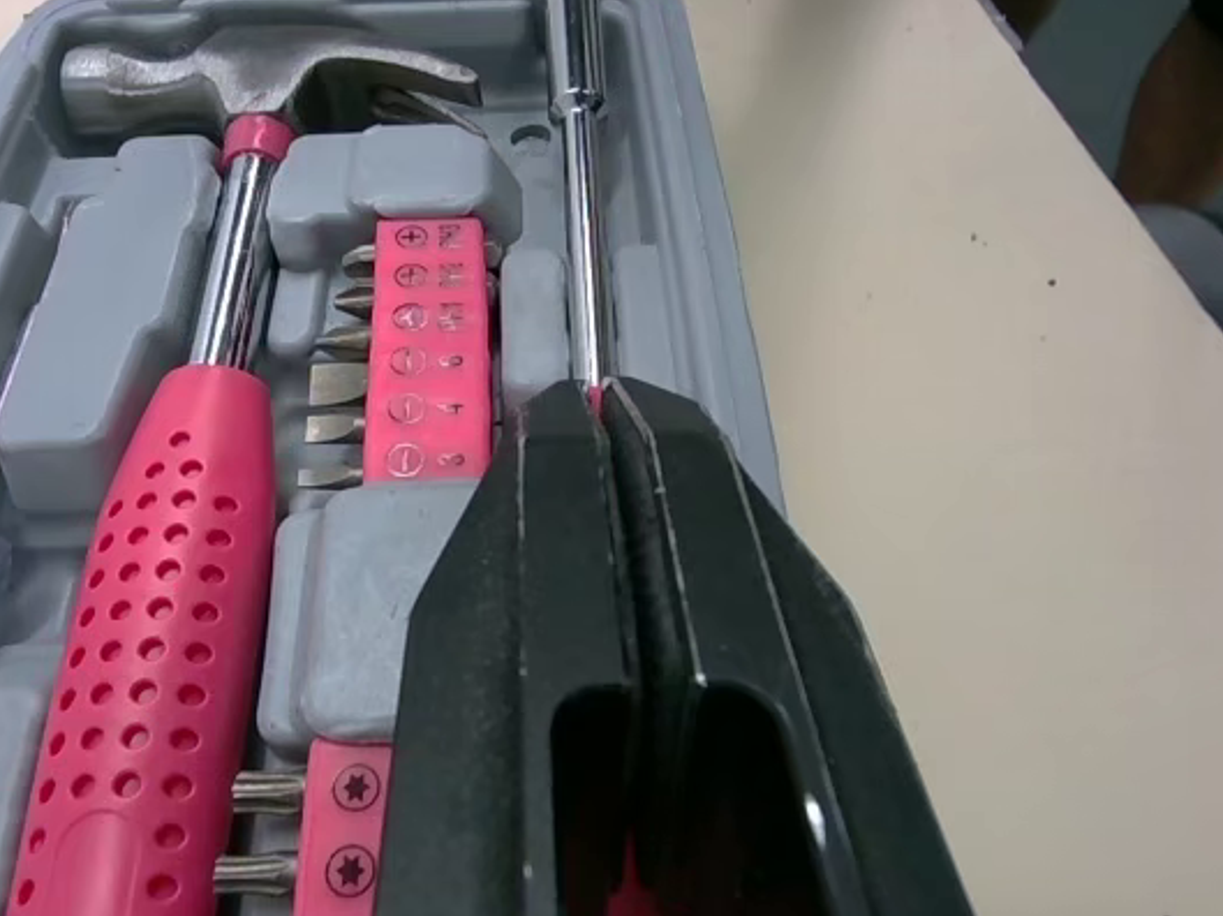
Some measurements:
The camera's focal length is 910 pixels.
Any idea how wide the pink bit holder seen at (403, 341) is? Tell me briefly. Around 0.015m across.
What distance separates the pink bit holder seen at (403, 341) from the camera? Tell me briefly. Roughly 0.115m.
